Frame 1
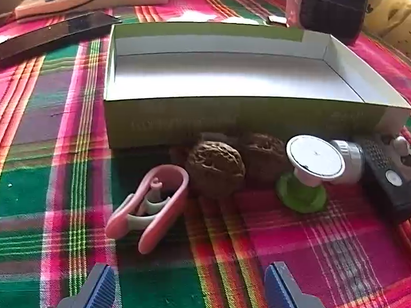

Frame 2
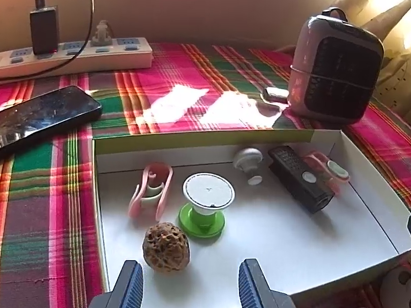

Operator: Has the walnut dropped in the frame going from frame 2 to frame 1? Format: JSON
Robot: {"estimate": "no"}
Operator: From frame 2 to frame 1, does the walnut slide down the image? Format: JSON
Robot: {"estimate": "no"}
